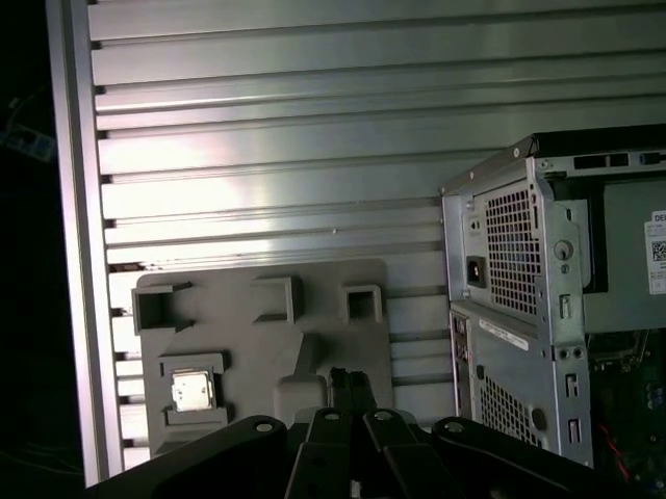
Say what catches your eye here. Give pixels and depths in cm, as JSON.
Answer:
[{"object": "grey fixture plate", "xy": [261, 348], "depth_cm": 36.1}, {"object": "cpu", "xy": [193, 390], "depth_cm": 34.9}]

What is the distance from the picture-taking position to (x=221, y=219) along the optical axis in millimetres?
366

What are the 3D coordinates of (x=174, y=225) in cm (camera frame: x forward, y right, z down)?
(36.7, -14.0, -2.9)

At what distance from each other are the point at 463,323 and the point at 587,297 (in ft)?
0.403

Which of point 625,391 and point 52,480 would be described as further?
point 52,480

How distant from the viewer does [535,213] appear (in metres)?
0.200

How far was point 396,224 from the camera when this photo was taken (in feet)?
1.200

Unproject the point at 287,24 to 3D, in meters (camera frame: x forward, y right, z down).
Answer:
(0.359, -0.038, -0.205)

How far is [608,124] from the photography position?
35.9 centimetres

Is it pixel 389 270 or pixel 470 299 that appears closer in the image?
pixel 470 299

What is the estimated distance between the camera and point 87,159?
365 mm

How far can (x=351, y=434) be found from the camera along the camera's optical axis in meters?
0.106

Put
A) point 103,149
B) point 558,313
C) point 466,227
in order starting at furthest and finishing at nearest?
point 103,149 > point 466,227 > point 558,313

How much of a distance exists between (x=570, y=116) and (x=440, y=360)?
0.799 feet

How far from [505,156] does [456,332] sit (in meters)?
0.170

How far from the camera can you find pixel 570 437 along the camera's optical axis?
19.5 centimetres

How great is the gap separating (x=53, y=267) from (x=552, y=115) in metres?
1.337

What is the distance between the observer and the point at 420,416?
368 millimetres
